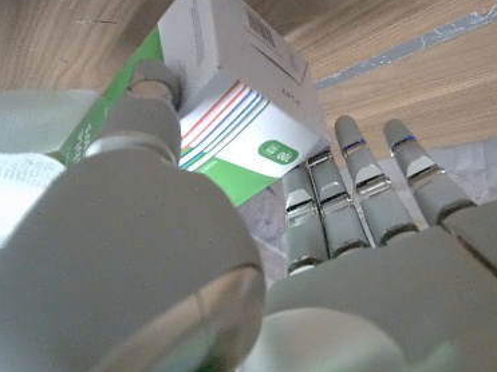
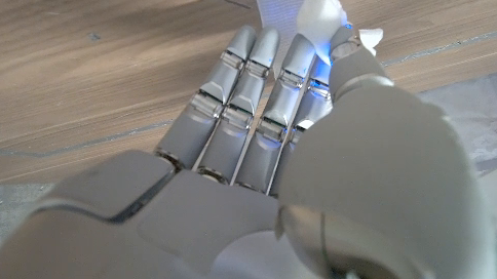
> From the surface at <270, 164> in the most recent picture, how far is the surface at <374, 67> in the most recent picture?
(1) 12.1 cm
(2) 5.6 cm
2
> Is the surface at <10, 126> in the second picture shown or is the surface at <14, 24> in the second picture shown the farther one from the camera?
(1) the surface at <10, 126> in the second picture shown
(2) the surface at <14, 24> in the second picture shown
1
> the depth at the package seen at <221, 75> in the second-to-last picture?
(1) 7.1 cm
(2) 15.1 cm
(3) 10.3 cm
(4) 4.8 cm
3
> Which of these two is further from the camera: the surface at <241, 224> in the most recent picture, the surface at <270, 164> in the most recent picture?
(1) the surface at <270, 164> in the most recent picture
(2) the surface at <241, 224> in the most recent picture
1
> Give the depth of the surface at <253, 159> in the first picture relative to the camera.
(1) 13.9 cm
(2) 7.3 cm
1
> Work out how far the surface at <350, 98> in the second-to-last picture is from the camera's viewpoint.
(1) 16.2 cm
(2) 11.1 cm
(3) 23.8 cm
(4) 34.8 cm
4
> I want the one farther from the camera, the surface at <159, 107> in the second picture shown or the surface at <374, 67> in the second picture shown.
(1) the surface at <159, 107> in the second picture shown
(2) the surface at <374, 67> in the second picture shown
1
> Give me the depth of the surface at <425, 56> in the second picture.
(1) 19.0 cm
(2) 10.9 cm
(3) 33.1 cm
3
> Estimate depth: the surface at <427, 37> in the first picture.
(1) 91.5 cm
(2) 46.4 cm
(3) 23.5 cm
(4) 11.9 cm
3
